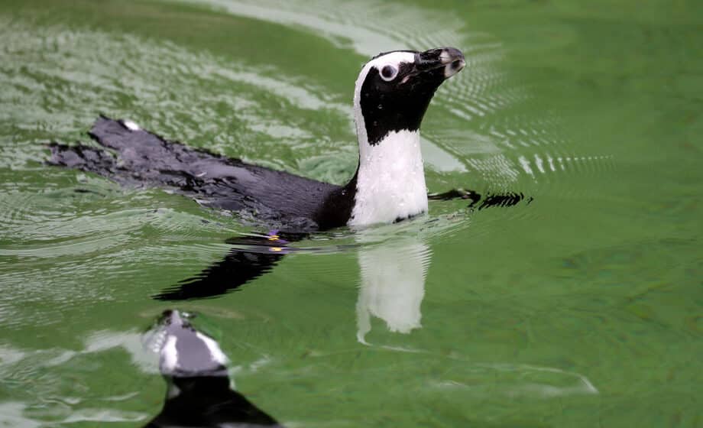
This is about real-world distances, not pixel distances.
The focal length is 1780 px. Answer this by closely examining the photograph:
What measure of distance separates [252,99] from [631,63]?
9.79 ft

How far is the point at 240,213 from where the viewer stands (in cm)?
1002

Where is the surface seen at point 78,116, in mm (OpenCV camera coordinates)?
(-2051, -731, 13328)

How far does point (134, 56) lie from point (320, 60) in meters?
1.61

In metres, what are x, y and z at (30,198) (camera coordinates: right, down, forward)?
(-1.96, -0.10, 10.80)

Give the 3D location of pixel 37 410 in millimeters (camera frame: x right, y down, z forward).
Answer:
(-1139, 714, 6445)

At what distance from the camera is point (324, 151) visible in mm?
12328

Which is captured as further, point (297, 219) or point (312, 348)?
point (297, 219)

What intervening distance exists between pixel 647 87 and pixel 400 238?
14.6 ft

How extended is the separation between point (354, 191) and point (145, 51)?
6.39 metres

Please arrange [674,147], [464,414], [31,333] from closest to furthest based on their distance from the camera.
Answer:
[464,414] < [31,333] < [674,147]

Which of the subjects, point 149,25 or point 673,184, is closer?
point 673,184

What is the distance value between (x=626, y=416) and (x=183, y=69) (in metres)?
9.21

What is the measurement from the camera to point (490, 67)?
563 inches

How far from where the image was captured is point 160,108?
13.7 m

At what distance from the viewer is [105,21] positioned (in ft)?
54.4

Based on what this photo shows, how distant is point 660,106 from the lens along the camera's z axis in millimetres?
12516

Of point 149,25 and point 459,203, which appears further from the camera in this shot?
point 149,25

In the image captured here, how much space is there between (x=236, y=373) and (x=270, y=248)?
2.45m

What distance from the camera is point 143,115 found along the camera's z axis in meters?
13.4

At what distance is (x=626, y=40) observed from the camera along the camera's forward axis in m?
14.7

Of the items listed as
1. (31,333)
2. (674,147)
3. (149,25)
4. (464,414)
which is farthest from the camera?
(149,25)

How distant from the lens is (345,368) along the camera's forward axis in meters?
6.79
